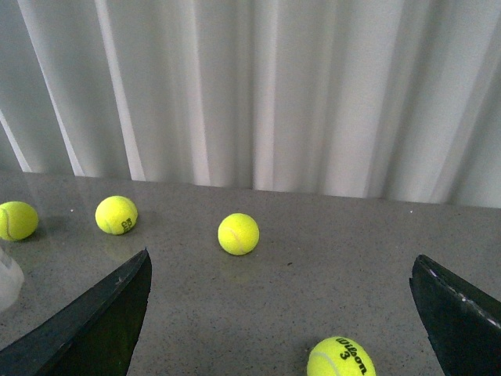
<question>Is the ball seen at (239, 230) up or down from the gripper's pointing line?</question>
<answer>down</answer>
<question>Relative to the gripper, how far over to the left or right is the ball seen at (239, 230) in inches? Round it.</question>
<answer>left: 1</answer>
